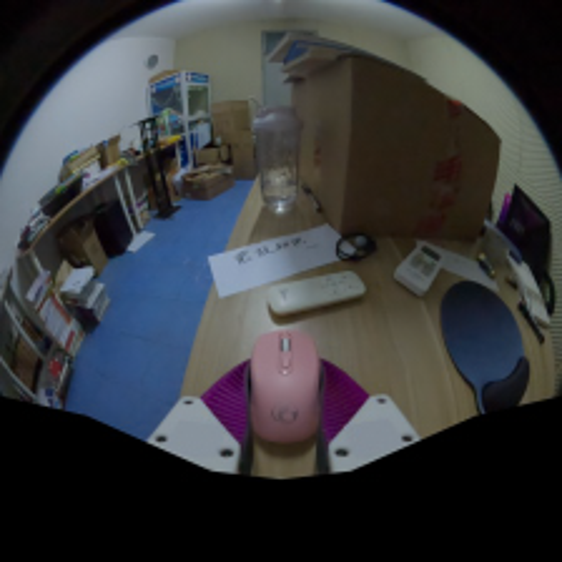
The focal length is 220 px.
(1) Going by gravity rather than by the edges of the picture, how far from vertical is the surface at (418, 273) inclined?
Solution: 89°.
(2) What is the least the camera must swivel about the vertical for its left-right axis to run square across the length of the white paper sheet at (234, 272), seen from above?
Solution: 66°.
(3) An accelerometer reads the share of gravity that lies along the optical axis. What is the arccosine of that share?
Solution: 46°.
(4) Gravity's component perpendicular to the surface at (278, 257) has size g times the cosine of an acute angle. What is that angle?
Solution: 1°.
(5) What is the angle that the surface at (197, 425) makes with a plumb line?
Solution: 48°.
